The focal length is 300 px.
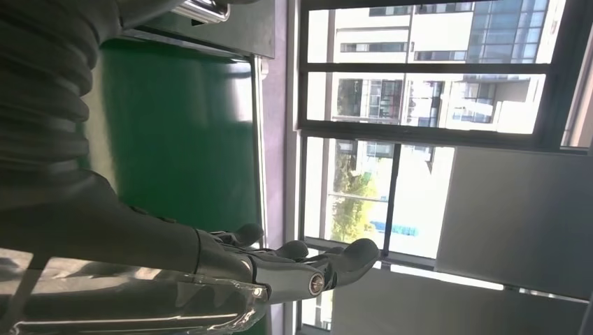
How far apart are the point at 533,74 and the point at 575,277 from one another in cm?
156.6

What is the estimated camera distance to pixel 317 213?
320.2cm

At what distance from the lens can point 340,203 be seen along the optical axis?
3.095 metres

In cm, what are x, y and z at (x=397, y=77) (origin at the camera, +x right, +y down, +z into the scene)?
(90.2, -83.7, 265.2)

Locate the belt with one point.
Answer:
(182, 133)

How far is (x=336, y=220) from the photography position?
3136mm

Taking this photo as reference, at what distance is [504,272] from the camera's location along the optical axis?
2.430 meters

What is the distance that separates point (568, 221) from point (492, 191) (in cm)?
52.7

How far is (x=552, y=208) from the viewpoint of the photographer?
7.347 feet

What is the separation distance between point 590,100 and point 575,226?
90.9cm

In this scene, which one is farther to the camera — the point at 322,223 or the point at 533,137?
the point at 322,223

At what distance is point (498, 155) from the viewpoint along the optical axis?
2333 mm

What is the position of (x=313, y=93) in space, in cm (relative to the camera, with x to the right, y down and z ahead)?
(18.0, -77.8, 298.4)

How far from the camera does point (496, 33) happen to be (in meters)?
2.285

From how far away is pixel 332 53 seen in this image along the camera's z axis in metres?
2.839

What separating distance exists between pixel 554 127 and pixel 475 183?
659 millimetres
